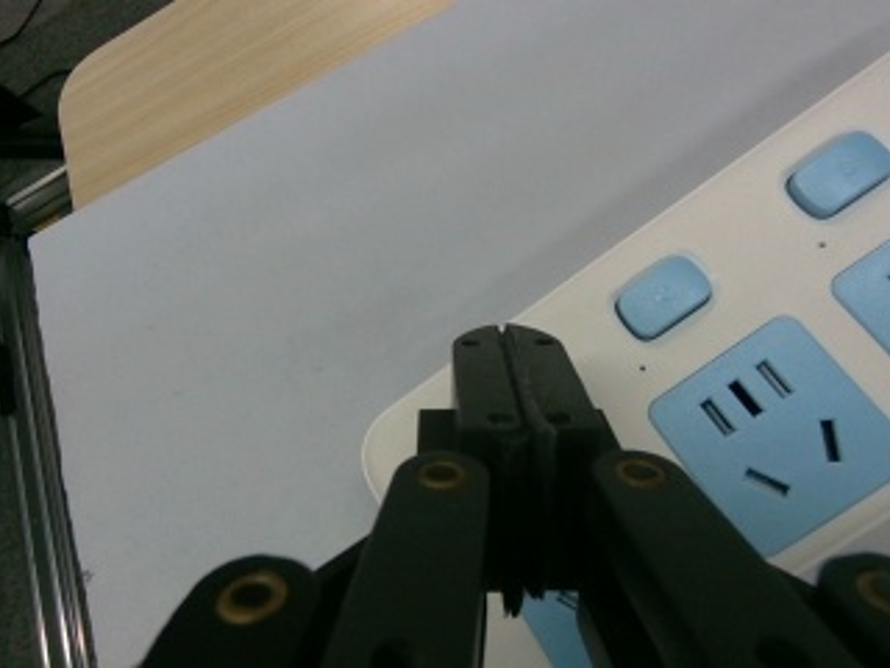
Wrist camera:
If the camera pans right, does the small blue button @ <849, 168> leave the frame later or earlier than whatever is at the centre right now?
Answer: later
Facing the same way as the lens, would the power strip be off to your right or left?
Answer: right
